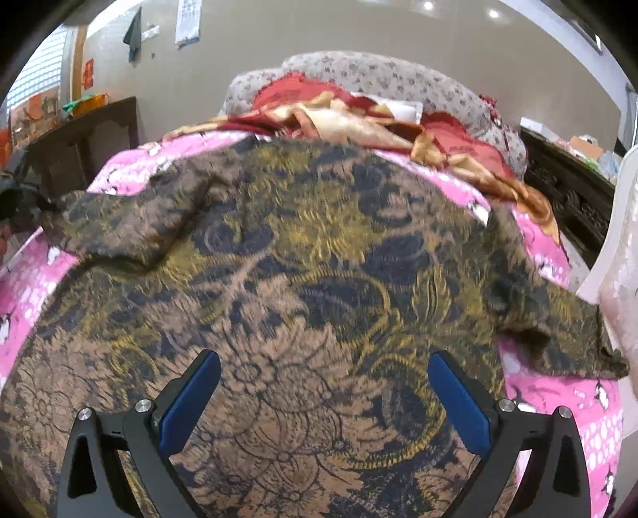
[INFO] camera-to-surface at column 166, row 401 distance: 2.6in
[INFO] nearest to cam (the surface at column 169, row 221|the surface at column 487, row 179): the surface at column 169, row 221
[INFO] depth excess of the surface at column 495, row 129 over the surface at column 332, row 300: 20.2in
